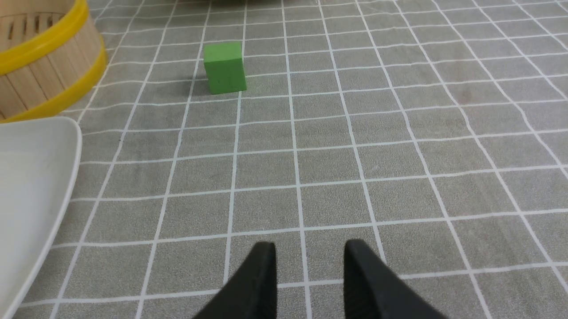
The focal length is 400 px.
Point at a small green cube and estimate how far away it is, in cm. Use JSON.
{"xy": [225, 68], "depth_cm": 35.3}
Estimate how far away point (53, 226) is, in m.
0.246
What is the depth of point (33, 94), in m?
0.347
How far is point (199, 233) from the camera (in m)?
0.263
